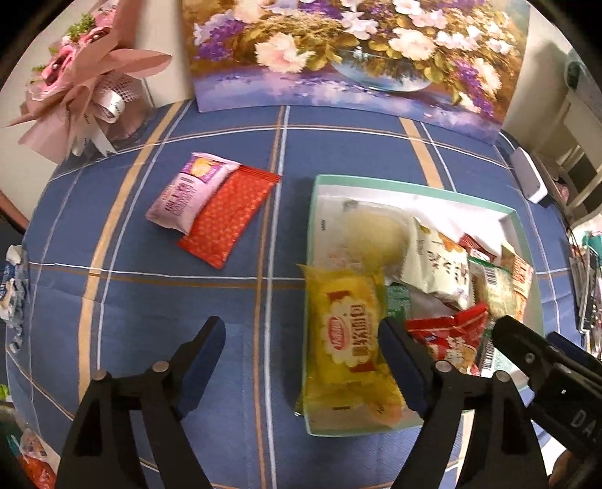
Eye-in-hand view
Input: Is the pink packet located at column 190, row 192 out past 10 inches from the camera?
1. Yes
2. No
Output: 2
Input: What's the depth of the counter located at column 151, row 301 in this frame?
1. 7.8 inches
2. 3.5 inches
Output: 1
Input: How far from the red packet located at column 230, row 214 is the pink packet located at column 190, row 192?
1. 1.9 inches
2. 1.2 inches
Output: 1
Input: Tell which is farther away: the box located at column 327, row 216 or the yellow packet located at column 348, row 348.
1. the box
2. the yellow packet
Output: 1
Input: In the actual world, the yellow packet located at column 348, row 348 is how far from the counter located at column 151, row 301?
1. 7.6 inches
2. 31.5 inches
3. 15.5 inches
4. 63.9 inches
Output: 1
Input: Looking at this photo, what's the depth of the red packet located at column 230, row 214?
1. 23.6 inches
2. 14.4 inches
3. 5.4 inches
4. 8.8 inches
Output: 4
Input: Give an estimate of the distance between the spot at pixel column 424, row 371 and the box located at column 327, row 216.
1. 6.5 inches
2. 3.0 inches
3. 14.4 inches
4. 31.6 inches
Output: 1
